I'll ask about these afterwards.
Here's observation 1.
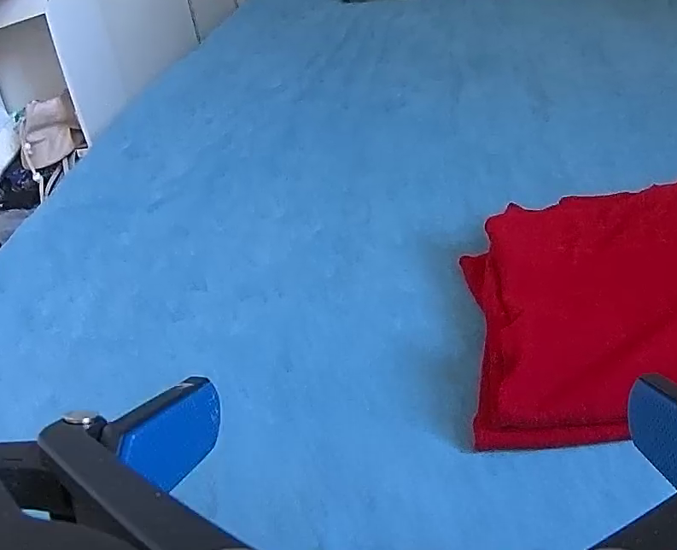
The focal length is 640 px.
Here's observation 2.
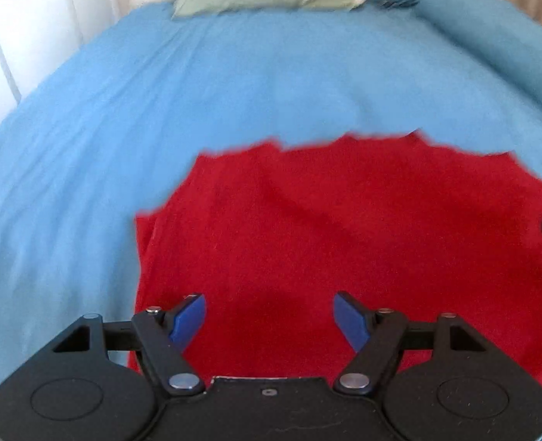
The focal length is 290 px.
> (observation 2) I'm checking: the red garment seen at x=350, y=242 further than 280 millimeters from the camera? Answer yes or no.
No
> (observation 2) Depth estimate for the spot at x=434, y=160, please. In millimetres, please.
253
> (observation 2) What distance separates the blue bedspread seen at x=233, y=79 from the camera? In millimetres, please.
381
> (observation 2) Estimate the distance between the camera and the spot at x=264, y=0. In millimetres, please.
740
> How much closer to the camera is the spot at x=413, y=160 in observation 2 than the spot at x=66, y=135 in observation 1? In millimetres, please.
967
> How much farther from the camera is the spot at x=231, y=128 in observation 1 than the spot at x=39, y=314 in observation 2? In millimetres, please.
734
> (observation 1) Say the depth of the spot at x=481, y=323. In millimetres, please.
489
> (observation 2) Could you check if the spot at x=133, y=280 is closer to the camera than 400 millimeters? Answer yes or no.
Yes
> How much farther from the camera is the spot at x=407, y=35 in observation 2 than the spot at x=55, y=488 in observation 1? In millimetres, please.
486
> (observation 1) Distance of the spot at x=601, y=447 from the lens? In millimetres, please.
372
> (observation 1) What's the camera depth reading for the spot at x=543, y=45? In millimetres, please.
966
